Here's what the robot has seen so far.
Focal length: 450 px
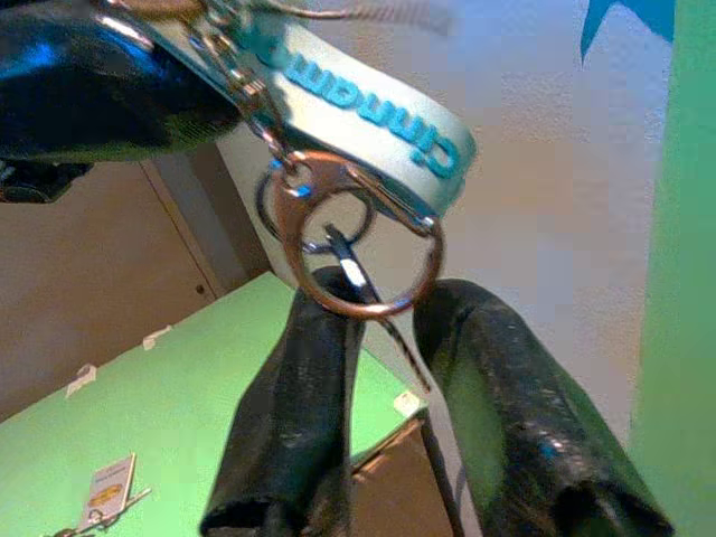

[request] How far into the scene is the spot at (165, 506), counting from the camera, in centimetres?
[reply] 46.7cm
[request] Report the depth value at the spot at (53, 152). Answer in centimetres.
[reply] 9.2cm
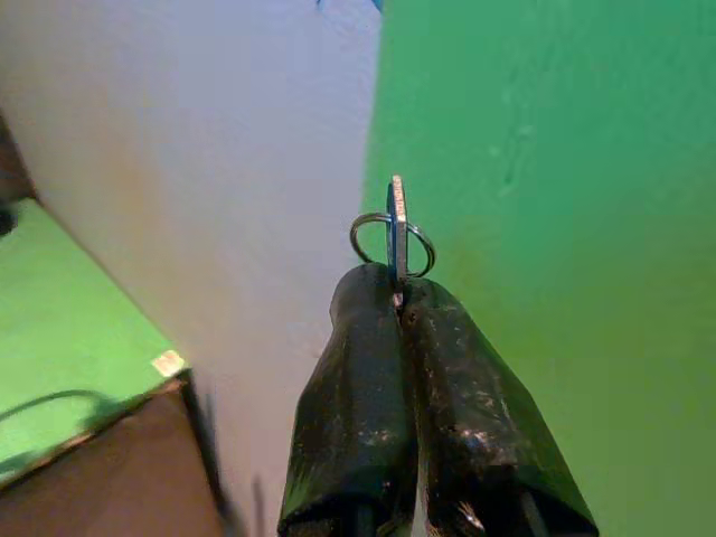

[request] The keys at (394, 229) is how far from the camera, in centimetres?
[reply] 9.8cm
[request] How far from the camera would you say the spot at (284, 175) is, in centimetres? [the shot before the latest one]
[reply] 8.2cm
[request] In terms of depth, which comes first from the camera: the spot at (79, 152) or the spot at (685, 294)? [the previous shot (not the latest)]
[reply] The spot at (79, 152)
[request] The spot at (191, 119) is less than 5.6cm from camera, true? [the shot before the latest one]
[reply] No
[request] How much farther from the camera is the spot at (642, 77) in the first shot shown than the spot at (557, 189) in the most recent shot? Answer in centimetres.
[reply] 3.2cm
